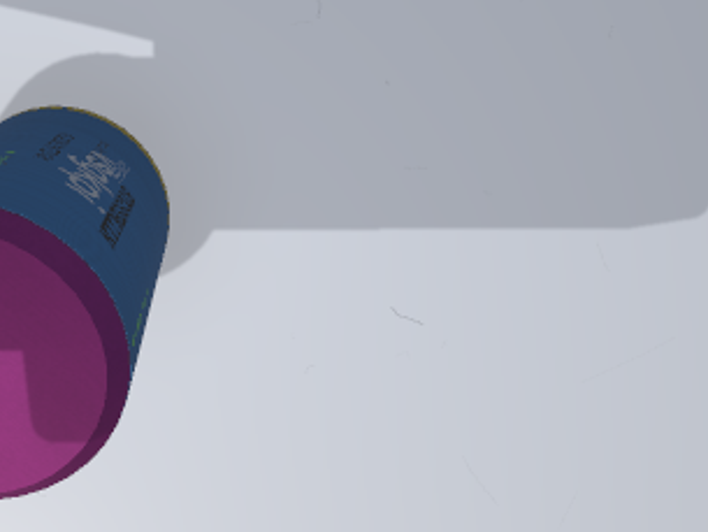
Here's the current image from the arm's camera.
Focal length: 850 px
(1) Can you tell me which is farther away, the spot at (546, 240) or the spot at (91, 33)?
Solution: The spot at (546, 240).
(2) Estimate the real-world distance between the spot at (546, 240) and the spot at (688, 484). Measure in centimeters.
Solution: Approx. 12.2 cm.
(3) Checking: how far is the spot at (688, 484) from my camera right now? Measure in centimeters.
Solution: Approx. 33.9 cm.
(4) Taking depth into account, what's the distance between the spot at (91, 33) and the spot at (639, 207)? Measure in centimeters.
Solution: Approx. 18.6 cm.
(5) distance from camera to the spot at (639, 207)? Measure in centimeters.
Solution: Approx. 29.9 cm.
